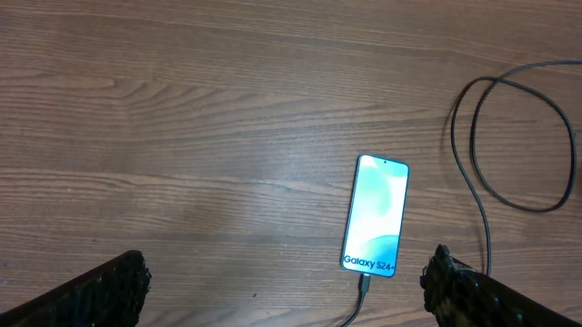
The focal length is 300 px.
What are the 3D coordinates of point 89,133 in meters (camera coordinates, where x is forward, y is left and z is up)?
(0.369, 0.255, 0.039)

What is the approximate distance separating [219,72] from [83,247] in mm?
277

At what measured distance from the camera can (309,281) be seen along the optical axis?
383 millimetres

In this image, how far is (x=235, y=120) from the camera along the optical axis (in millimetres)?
399

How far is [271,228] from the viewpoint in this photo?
0.385 metres

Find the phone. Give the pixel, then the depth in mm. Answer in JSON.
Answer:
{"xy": [375, 216], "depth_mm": 401}

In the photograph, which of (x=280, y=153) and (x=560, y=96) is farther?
(x=560, y=96)

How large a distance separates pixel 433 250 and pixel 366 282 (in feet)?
0.361

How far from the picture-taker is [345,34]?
1.457 feet

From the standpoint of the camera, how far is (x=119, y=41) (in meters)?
0.392

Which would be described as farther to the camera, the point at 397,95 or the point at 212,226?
the point at 397,95

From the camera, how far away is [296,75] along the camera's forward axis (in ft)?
1.385

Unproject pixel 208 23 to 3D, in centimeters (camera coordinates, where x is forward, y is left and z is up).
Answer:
(41.4, 11.7, 19.9)

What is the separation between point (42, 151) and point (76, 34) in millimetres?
160

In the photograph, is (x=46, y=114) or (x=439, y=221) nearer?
(x=46, y=114)

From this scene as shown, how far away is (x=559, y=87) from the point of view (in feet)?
1.610

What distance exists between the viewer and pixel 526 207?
0.448 metres

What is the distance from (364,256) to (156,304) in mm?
265
